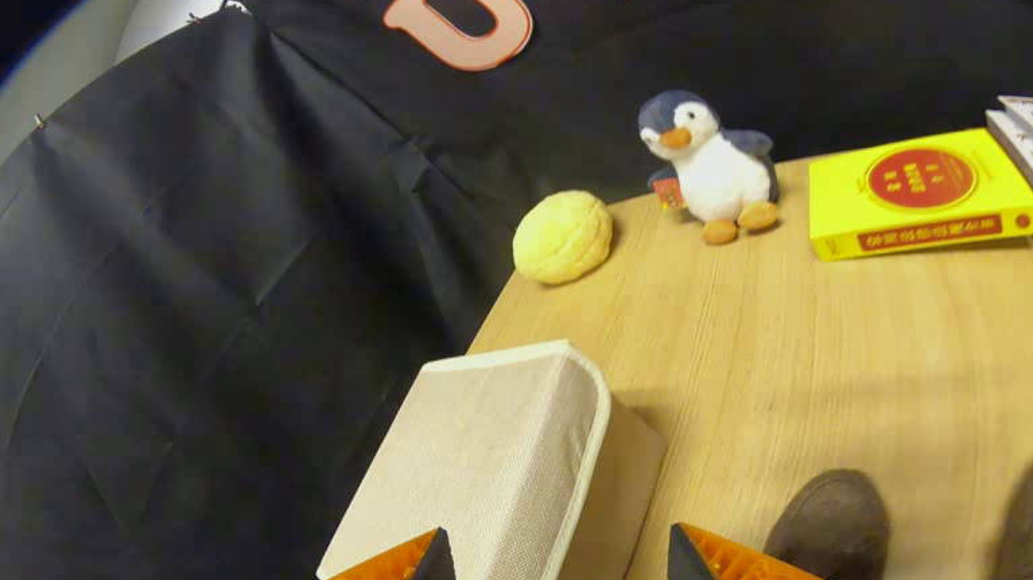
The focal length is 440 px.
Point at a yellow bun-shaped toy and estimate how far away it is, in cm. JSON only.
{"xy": [566, 225], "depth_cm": 62.4}
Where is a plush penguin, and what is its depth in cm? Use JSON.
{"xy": [721, 171], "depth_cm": 48.0}
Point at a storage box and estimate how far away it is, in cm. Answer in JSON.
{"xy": [517, 456], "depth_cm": 26.1}
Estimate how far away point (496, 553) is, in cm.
22.0
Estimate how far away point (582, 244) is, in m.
0.631
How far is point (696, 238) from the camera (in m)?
0.574
